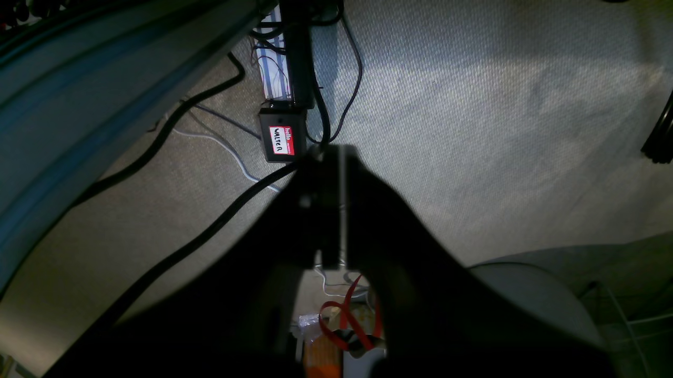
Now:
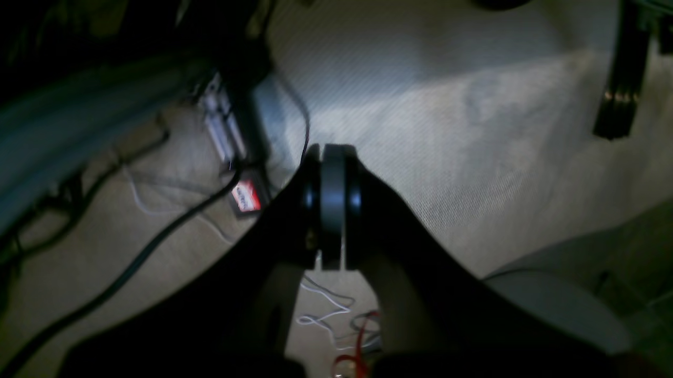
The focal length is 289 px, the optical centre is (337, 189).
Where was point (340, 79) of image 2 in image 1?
[409, 34]
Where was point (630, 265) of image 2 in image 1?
[620, 280]
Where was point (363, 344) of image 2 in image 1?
[352, 296]
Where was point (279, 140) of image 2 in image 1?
[327, 88]
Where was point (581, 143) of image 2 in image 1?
[627, 158]
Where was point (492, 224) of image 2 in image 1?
[509, 217]
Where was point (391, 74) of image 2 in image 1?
[465, 41]
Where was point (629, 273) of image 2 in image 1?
[616, 287]
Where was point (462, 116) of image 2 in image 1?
[522, 104]
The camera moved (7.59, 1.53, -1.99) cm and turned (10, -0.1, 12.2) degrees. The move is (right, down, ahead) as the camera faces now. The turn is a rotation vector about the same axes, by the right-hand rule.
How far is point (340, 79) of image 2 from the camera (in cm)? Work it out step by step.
In image 1: (409, 34)
Lens distortion: small
Without the rotation = (409, 34) rotated by (-10, 0.1, -12.2) degrees = (377, 83)
Shift in x = 377 - 340 = 37 px
Pixels from centre = 377 - 337 = 40 px
Depth = (focal length * move right - pixels from centre * move ahead) / shift = (289 * 7.59 - 40 * (-1.99)) / 37 = (2193.51 - (-79.6)) / 37 = 2273.11 / 37 = 61.4 cm
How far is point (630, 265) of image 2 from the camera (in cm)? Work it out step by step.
In image 1: (620, 280)
Lens distortion: small
Without the rotation = (620, 280) rotated by (-10, 0.1, -12.2) degrees = (655, 271)
Shift in x = 655 - 630 = 25 px
Pixels from centre = 655 - 337 = 318 px
Depth = (focal length * move right - pixels from centre * move ahead) / shift = (289 * 7.59 - 318 * (-1.99)) / 25 = (2193.51 - (-632.82)) / 25 = 2826.33 / 25 = 113.1 cm
